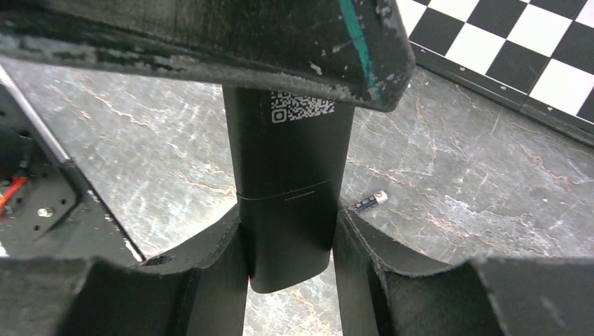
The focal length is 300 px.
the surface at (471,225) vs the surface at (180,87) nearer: the surface at (471,225)
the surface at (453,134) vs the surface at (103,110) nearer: the surface at (453,134)
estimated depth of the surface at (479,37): 254 millimeters
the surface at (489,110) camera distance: 264 millimeters
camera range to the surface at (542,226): 244 millimeters
